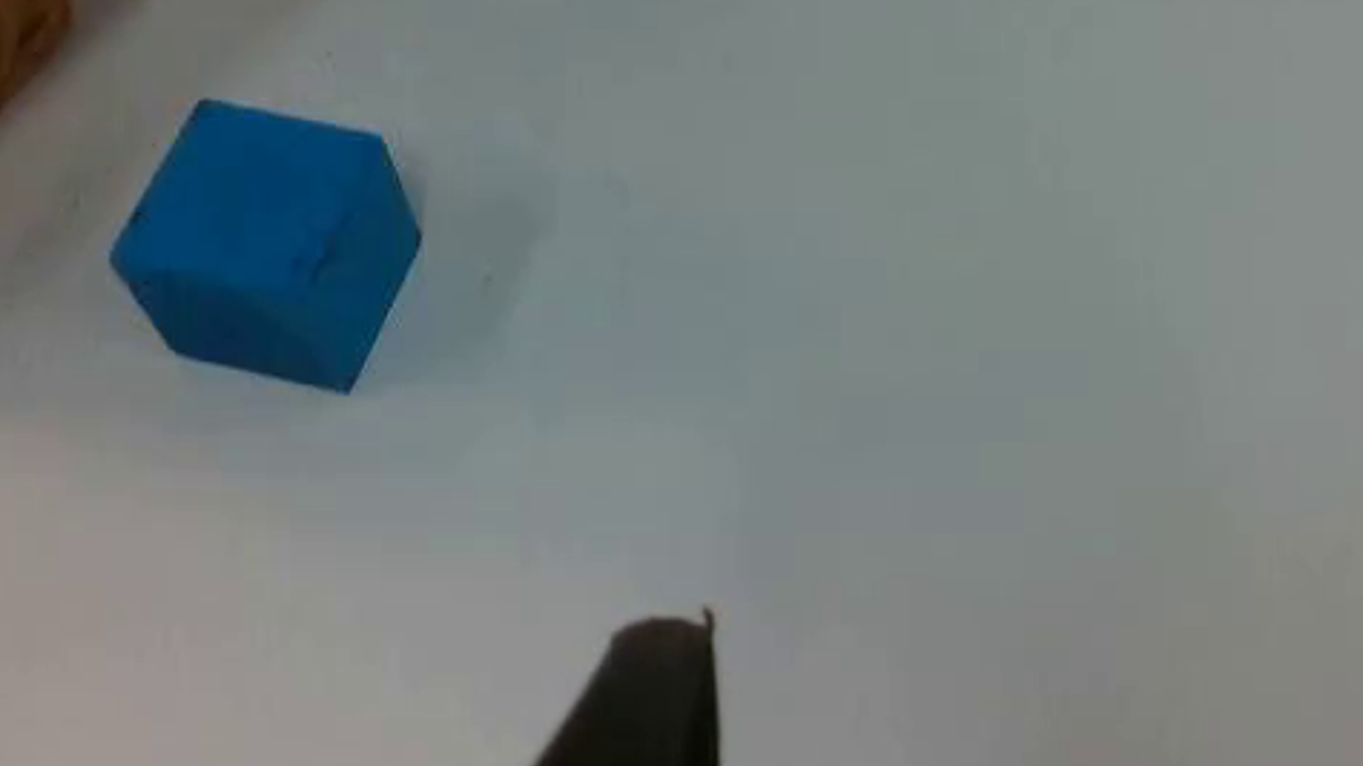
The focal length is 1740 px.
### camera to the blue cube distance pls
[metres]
0.412 m

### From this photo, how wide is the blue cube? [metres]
0.068 m

